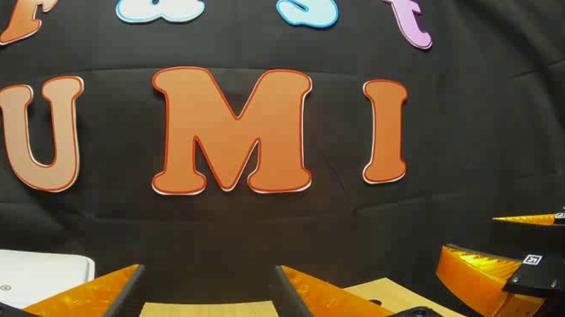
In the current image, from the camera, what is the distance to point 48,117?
1.640ft

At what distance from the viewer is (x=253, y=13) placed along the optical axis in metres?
0.65

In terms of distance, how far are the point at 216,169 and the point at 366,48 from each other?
1.917ft

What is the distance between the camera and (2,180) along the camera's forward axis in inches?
17.98

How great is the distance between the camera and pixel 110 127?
54.4 cm

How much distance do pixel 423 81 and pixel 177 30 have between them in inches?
31.00

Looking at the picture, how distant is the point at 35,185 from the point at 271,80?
0.70m

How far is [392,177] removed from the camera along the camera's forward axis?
2.477 ft

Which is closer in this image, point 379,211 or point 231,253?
point 231,253

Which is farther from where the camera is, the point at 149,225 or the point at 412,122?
the point at 412,122

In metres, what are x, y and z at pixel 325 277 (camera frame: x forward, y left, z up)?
(0.737, -0.149, -0.395)

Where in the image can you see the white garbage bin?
(16, 280)

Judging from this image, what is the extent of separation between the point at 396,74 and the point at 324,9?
30.9cm

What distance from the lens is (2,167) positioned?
45.9cm

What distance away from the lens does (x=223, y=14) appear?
2.047 feet

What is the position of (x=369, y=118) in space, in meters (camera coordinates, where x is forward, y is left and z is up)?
(0.731, -0.249, 0.119)

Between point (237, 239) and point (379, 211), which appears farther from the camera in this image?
point (379, 211)

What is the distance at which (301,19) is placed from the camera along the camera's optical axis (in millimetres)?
680
